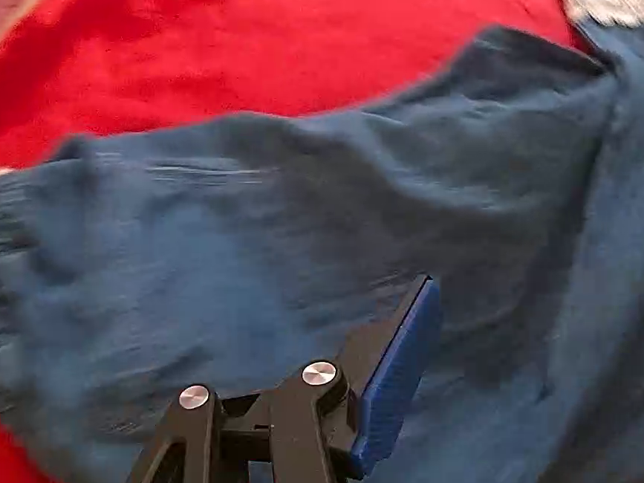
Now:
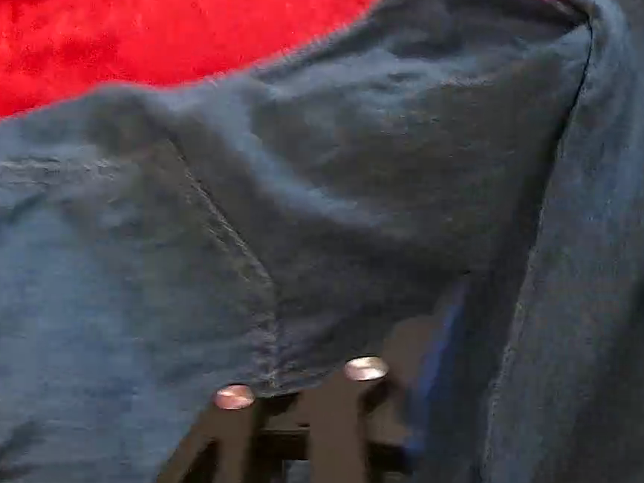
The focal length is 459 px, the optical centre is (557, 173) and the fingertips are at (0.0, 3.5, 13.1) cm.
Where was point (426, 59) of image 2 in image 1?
[495, 100]
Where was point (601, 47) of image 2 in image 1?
[624, 88]
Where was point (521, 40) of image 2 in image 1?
[562, 86]
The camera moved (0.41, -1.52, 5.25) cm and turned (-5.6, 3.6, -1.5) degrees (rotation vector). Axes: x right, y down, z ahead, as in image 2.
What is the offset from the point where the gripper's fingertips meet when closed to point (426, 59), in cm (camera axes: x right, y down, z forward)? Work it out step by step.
Match in image 1: (495, 100)
Lens distortion: too large to triangulate
Estimated depth ≈ 15.2 cm
Right of the camera ≈ -4.6 cm
Down from the camera ≈ -4.0 cm
From the fingertips = (right, down, depth) - fingertips = (-4.6, -4.0, 15.2) - (0.0, 3.5, 13.1) = (-4.6, -7.5, 2.1) cm
If I closed now, would that point be between the fingertips? no
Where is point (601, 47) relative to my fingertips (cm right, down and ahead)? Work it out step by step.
Match in image 1: (624, 88)
Lens distortion: small
Without the rotation = (624, 88) rotated by (5.6, -3.6, 1.5) degrees = (599, 43)
Disparity in y = 43 - 47 = -4 px, too small to triangulate
Estimated depth ≈ 17.7 cm
Right of the camera = (x - centre x) · depth / focal length = (601 - 557) · 17.7 / 459 = 1.7 cm
Down from the camera = (y - centre y) · depth / focal length = (47 - 173) · 17.7 / 459 = -4.9 cm
From the fingertips = (right, down, depth) - fingertips = (1.7, -4.9, 17.7) - (0.0, 3.5, 13.1) = (1.7, -8.4, 4.6) cm
If I closed now, would that point be between the fingertips? no
